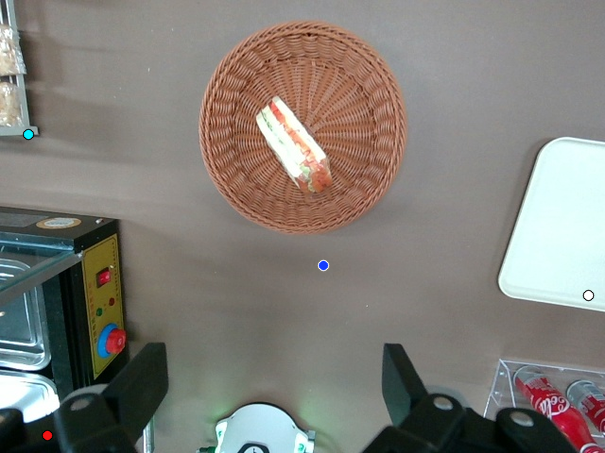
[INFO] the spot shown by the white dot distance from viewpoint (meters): 0.615
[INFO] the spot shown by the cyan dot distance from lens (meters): 0.586
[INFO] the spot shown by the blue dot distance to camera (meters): 0.636
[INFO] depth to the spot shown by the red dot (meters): 0.099
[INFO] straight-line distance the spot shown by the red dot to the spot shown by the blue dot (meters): 0.547
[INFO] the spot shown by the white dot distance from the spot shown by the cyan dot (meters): 0.960
